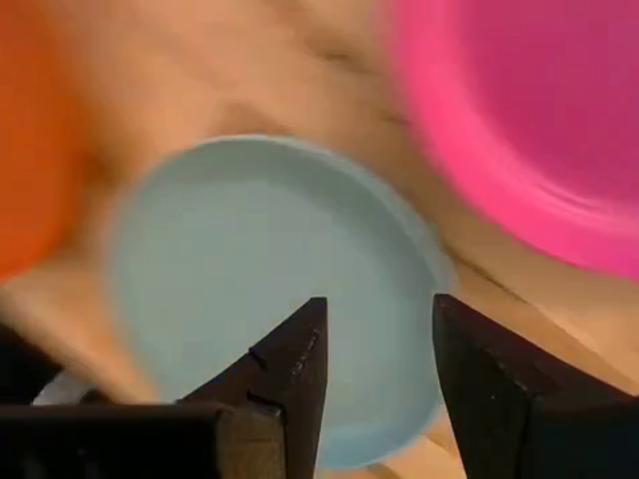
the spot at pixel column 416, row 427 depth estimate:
0.226m.
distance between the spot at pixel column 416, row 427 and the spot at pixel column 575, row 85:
0.178m.
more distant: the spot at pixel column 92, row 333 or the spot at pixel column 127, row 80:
The spot at pixel column 92, row 333.
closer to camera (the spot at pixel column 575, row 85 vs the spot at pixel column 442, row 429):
The spot at pixel column 575, row 85.
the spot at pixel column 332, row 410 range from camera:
0.253m.
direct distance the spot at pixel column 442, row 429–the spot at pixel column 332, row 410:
0.064m.
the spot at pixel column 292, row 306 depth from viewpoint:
0.238m.
